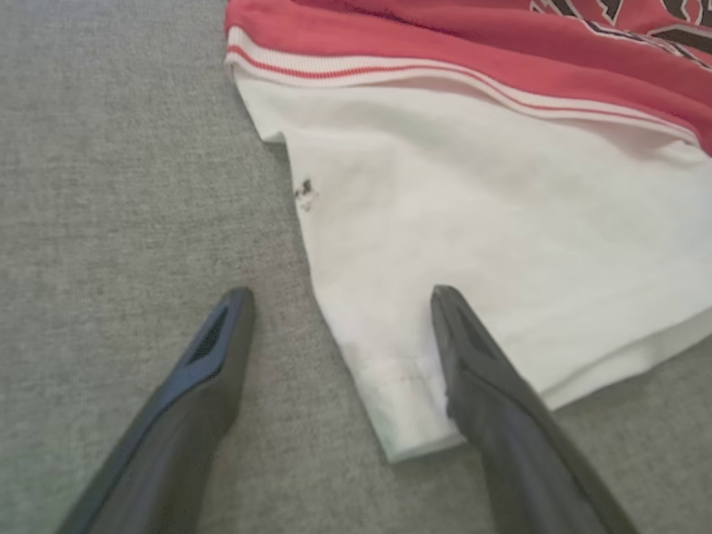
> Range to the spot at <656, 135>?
The spot at <656, 135> sits about 15.4 cm away.
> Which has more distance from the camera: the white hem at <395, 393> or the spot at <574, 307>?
My answer is the spot at <574, 307>.
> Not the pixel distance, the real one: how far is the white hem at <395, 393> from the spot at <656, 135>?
approx 13.4 cm
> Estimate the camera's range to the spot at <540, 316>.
I'd estimate 11.3 cm.
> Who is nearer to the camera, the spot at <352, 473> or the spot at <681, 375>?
That's the spot at <352, 473>.
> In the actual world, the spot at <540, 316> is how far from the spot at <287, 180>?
~7.4 cm
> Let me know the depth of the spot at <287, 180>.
It's 12.2 cm away.
